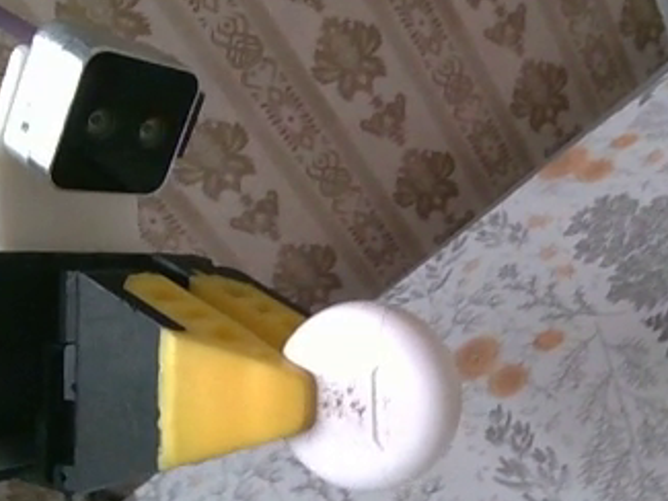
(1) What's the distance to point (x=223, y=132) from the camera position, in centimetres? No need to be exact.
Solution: 68cm
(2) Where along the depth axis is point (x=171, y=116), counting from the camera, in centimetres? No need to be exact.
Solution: 25cm
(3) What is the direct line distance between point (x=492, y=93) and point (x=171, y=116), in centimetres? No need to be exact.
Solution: 55cm
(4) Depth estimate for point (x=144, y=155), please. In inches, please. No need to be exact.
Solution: 10in
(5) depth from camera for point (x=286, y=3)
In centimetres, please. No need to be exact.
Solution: 67cm
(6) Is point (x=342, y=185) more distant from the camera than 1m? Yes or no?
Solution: No
